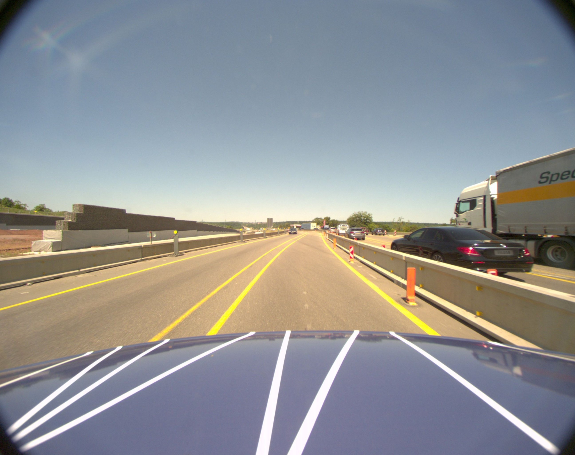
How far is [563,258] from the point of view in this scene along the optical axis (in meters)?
6.89

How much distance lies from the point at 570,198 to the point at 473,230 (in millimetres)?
4330

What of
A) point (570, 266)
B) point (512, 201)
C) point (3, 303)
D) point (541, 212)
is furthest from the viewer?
point (512, 201)

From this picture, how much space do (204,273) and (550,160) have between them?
42.8 ft

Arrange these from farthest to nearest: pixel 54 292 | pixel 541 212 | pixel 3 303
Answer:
1. pixel 541 212
2. pixel 54 292
3. pixel 3 303

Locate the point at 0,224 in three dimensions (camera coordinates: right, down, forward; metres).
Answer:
(-70.41, -1.40, 49.28)

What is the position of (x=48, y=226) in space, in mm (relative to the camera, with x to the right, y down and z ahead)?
(-72288, -865, 60637)

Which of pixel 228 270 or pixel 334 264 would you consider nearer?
pixel 228 270

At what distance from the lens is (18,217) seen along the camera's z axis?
175 ft

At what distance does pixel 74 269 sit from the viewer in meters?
7.01

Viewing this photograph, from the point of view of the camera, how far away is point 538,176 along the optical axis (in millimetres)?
7545

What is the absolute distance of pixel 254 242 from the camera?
23.0 m

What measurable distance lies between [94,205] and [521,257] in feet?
118

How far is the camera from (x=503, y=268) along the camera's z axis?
197 inches

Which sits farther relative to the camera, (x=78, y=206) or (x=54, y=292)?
(x=78, y=206)

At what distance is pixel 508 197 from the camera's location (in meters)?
9.13

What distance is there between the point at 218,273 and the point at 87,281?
4157 mm

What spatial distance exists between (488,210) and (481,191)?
3.73 ft

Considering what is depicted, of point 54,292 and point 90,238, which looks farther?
point 90,238

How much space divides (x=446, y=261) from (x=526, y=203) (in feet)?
17.9

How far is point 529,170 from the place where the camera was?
7834mm

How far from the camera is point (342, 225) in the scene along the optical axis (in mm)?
35116

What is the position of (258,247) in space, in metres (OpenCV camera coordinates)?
(-2.63, 1.50, 17.38)
